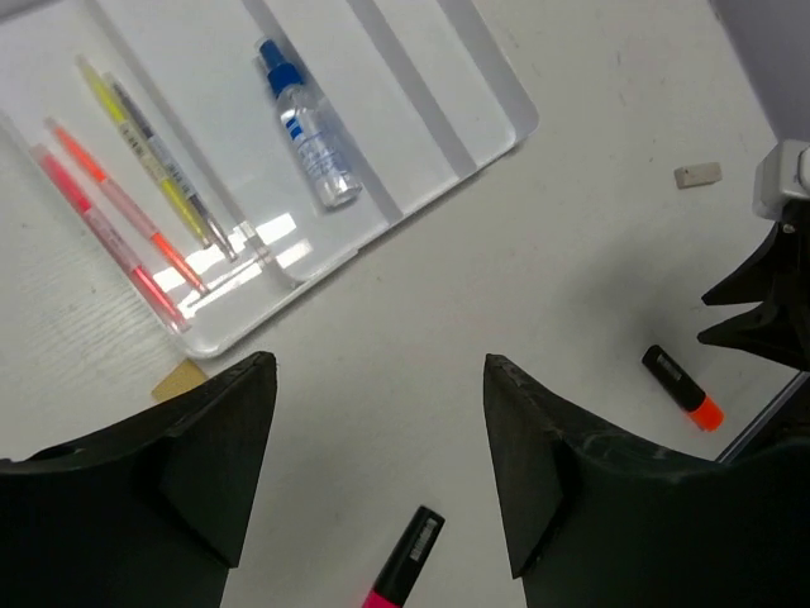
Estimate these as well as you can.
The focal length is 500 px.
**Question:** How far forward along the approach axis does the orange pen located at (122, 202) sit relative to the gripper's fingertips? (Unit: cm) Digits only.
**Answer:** 18.8

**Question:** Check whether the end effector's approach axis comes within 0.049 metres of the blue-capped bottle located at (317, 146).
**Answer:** no

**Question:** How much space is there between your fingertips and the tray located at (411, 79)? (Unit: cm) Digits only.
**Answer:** 35.0

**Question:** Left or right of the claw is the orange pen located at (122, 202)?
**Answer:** left

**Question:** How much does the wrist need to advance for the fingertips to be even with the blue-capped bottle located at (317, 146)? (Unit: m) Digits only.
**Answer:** 0.242

